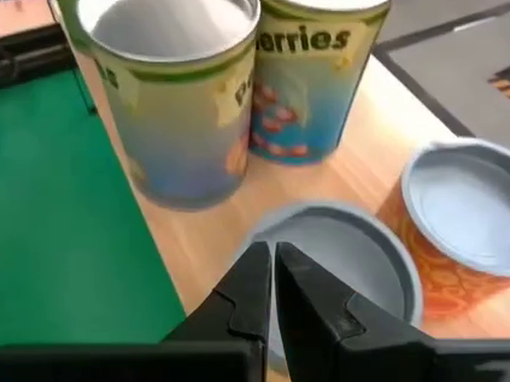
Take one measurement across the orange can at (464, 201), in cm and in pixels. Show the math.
True size ≈ 6.3 cm
Edges: (435, 143), (507, 286)
Size in the image = √((507 - 435)² + (286 - 143)²) = 160 px
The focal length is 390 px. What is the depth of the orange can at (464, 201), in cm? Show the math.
Depth = focal length × true size / size in the image = 390 × 6.3 / 160 = 15.4 cm
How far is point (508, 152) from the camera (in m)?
0.169
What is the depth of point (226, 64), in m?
0.140
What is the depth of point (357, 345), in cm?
5.7
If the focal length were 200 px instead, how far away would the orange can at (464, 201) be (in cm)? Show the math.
Depth = focal length × true size / size in the image = 200 × 6.3 / 160 = 7.9 cm
